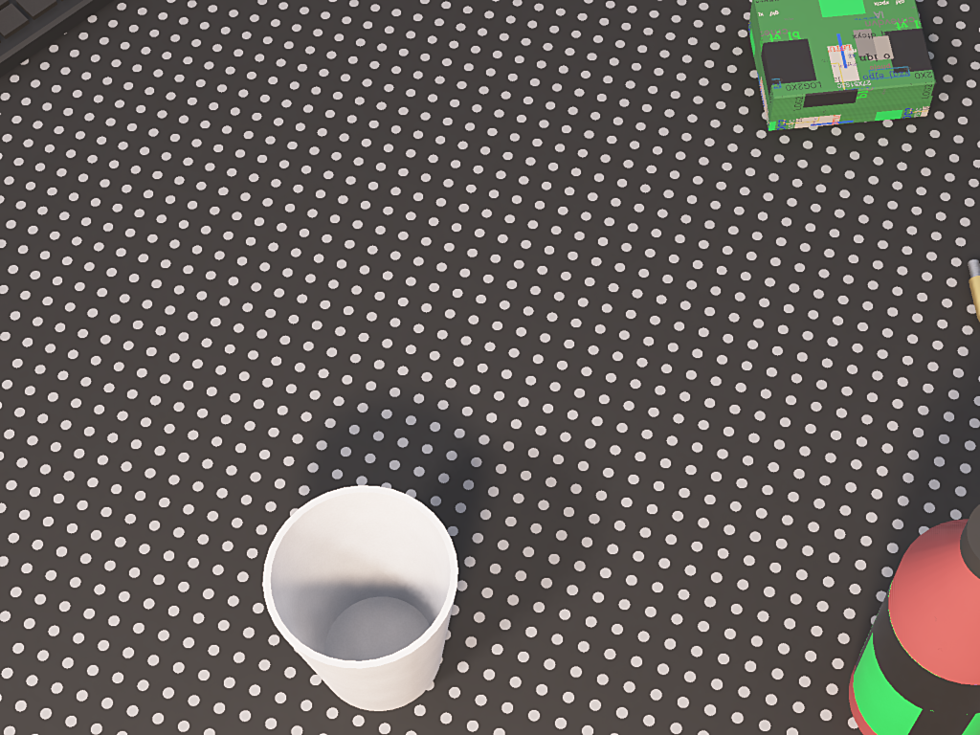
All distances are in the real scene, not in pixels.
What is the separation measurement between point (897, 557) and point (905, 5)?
0.997 feet

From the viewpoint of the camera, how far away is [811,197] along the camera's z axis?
0.939 m

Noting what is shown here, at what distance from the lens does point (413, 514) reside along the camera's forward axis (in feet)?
2.513

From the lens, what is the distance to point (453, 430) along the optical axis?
0.883 meters

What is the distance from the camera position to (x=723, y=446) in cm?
87.4

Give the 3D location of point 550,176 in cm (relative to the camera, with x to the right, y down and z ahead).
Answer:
(3.2, -10.0, 95.0)

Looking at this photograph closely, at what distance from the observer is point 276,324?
2.998ft

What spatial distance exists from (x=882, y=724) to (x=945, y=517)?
121 mm

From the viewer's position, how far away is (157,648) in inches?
32.88

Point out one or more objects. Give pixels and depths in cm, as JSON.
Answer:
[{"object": "cup", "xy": [365, 592], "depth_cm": 83.4}]

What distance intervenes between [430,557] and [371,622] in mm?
68

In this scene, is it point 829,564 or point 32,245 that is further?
point 32,245

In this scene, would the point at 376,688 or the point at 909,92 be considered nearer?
the point at 376,688

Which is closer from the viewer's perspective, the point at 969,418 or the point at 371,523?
the point at 371,523

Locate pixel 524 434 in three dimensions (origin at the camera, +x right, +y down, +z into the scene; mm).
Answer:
(17, 32, 880)

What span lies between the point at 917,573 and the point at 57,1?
22.80 inches

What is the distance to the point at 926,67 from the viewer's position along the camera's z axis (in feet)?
3.080

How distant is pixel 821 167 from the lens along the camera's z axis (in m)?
0.947
